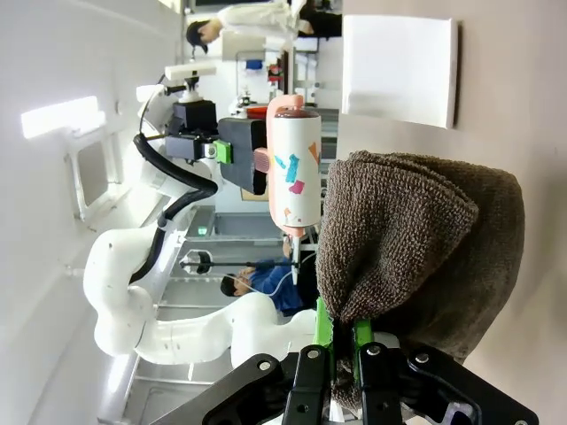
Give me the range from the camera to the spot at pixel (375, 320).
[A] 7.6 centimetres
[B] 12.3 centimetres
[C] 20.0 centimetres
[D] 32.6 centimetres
B

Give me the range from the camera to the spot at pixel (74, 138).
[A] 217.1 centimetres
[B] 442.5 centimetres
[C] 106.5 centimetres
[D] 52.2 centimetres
A

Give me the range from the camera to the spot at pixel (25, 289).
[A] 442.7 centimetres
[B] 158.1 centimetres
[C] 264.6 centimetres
B

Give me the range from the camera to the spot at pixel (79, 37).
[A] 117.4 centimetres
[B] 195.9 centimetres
B

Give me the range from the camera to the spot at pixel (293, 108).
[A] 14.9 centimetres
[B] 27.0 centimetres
B

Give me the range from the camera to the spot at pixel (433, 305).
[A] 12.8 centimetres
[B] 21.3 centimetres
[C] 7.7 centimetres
A

